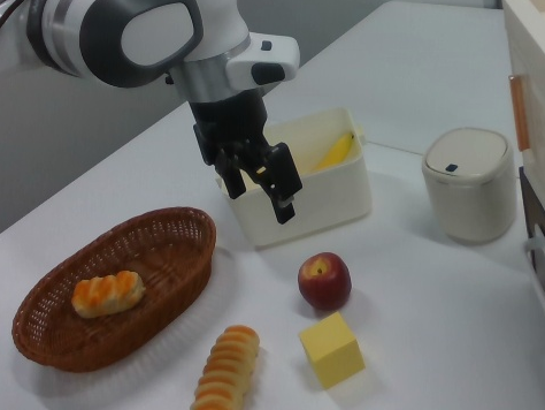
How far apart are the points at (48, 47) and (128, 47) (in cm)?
8.7
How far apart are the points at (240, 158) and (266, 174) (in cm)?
3.3
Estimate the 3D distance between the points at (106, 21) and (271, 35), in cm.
19.6
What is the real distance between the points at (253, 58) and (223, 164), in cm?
16.6
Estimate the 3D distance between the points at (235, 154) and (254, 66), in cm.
11.5
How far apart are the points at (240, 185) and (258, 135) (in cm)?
13.0
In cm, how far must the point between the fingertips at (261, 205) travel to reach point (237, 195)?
4.3
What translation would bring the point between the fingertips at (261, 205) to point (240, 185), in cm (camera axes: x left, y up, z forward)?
2.9, 2.1, 2.6
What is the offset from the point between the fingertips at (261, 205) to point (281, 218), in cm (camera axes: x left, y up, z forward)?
-2.8, -1.0, -4.2
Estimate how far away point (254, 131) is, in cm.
73.8
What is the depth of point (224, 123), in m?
0.719
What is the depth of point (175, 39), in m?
0.615
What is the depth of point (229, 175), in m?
0.833
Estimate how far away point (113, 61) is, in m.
0.587
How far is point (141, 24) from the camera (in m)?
0.589
